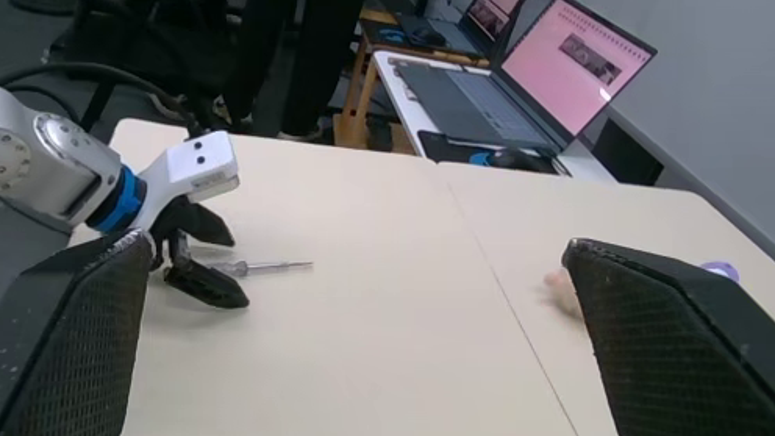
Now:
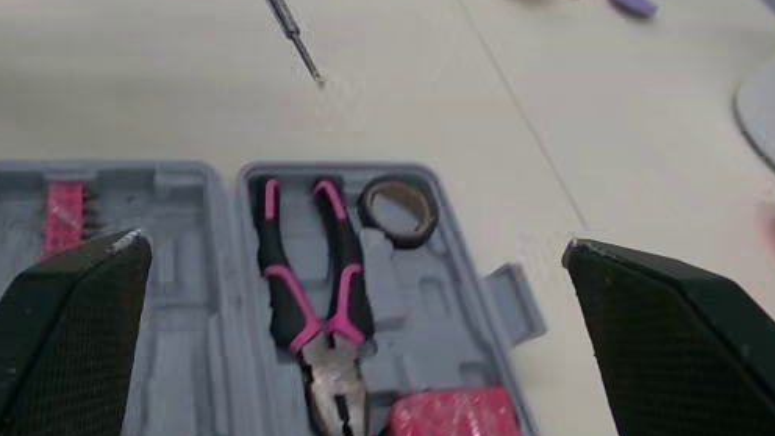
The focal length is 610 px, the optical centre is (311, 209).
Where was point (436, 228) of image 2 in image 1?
out of view
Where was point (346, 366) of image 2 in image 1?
out of view
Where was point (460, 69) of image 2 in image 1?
[523, 412]
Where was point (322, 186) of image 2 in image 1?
out of view
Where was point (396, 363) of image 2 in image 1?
out of view
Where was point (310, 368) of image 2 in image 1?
out of view
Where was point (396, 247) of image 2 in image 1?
out of view
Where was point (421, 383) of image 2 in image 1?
out of view
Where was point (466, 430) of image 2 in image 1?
out of view
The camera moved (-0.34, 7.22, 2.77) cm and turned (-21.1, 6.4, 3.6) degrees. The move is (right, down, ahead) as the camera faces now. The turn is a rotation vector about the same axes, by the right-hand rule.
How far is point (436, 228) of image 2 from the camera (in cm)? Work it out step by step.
In image 1: out of view, so can't triangulate
Estimated depth ≈ 33.7 cm
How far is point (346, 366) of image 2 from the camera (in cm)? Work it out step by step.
In image 1: out of view, so can't triangulate
Estimated depth ≈ 27.1 cm
